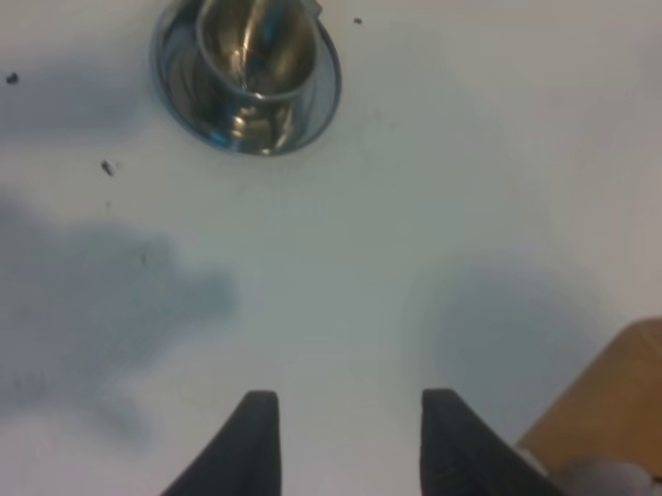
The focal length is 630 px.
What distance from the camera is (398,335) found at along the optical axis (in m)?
0.332

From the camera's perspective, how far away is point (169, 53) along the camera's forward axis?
31.5 cm

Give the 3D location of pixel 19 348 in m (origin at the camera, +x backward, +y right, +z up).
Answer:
(-0.268, -0.131, -0.044)

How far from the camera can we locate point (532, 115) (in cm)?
39.2

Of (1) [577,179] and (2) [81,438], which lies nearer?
(2) [81,438]

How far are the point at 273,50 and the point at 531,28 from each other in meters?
0.183

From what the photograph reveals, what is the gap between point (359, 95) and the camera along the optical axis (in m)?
0.350

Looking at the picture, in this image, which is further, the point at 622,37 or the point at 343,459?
the point at 622,37

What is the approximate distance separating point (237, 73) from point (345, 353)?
152 millimetres

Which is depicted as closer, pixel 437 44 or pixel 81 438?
pixel 81 438

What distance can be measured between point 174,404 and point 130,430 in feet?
0.068

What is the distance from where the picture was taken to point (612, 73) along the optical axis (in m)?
0.420

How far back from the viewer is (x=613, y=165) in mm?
405

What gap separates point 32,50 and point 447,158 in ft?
0.726

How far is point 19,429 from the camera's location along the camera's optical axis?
26.2 centimetres

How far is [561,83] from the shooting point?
0.404 meters

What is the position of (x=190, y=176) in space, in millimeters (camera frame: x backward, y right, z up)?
(-308, -68, 34)

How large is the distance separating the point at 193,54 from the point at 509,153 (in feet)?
0.628

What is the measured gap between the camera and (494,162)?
376 millimetres

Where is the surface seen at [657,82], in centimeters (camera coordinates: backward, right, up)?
(-43.1, 22.2, 11.1)

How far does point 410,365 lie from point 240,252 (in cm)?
10.7
